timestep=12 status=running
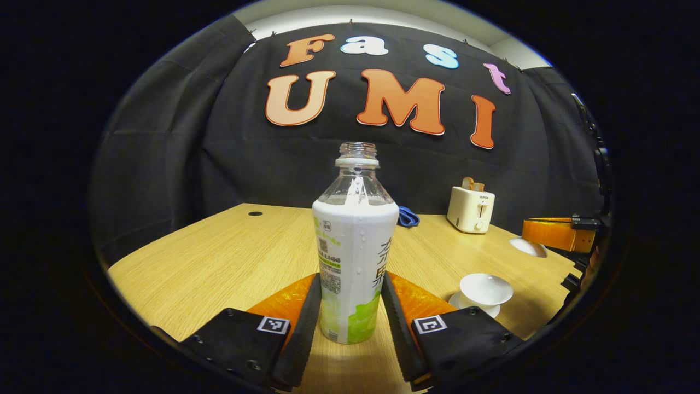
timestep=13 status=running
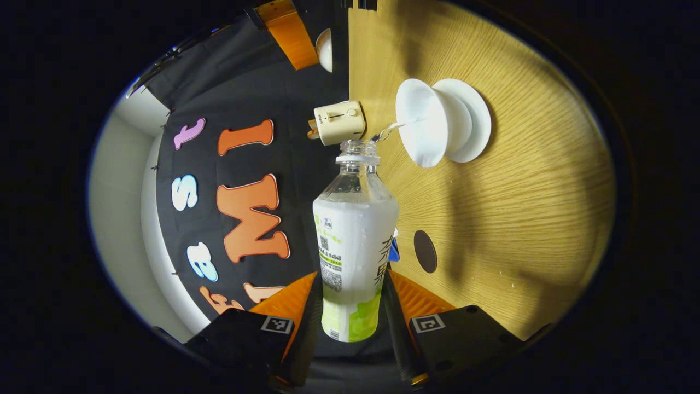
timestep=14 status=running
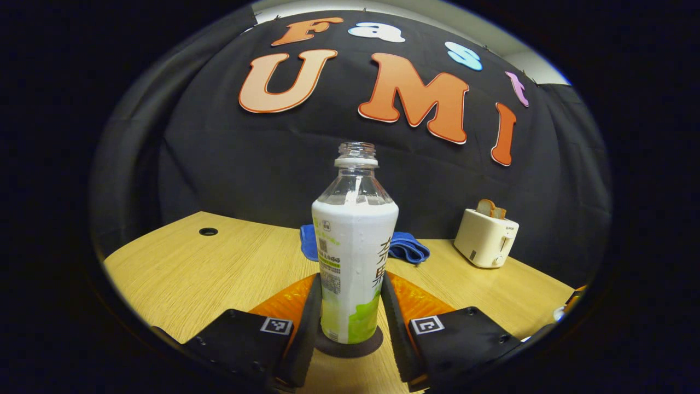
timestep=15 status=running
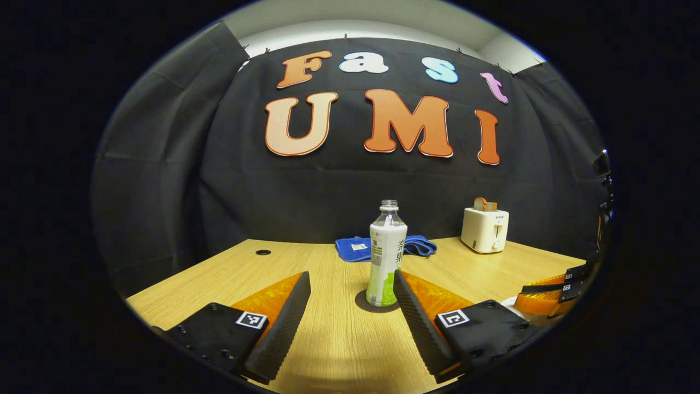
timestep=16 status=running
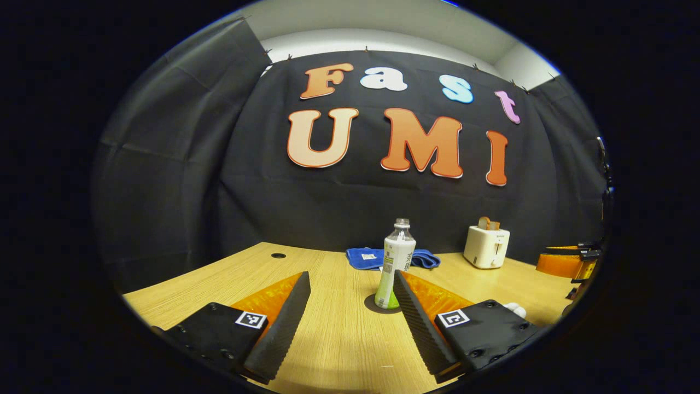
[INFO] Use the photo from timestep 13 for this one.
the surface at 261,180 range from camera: 61.5 cm
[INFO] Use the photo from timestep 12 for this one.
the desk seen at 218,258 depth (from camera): 23.1 cm
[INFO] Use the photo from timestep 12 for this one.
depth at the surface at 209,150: 56.6 cm
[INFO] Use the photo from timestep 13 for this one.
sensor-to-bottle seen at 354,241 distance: 9.2 cm
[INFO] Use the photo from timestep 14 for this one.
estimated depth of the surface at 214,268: 20.8 cm
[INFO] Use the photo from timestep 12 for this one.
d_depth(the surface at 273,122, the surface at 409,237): 13.3 cm
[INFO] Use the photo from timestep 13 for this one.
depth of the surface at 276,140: 63.6 cm
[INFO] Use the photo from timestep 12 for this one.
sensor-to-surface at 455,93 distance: 49.9 cm
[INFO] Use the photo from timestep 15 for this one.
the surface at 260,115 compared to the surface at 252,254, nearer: the surface at 252,254
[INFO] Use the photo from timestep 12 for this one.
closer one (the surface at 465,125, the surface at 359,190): the surface at 359,190
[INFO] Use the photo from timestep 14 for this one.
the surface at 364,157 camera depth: 10.3 cm
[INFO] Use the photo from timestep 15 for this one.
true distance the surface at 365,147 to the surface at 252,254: 53.8 cm
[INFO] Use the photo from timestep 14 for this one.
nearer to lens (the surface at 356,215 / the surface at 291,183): the surface at 356,215
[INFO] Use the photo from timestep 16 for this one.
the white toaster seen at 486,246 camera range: 44.1 cm
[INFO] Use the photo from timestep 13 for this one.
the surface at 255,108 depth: 62.6 cm
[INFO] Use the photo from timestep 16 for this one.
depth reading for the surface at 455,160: 59.4 cm
